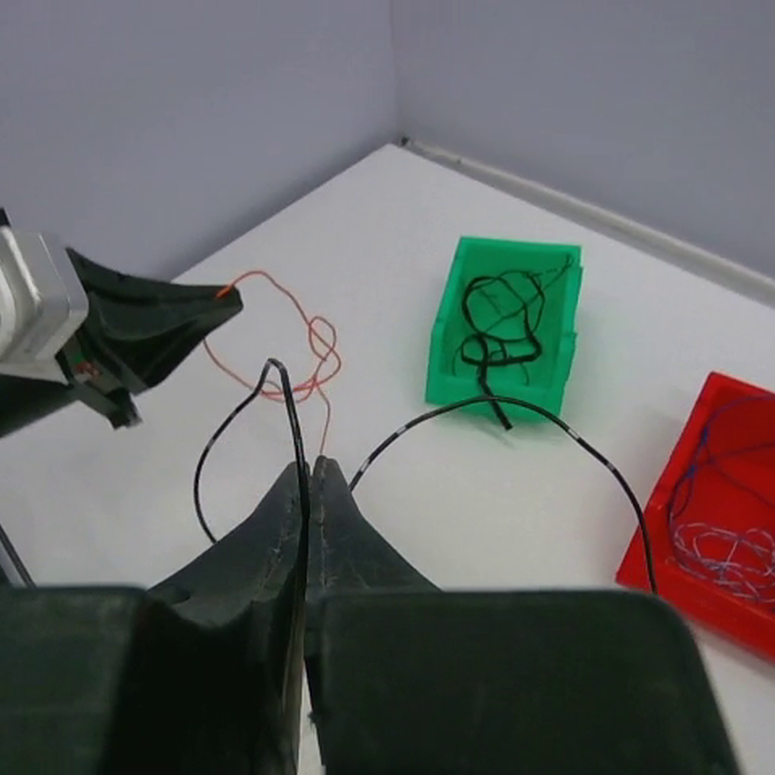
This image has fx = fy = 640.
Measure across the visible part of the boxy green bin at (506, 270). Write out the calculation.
Real size ≈ 11.9 cm
Edge pixels: (437, 318), (573, 330)
Size in the image = √((573 − 437)² + (330 − 318)²) = 137 px
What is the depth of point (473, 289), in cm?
67.5
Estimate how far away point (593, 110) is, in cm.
71.1
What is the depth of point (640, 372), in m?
0.608
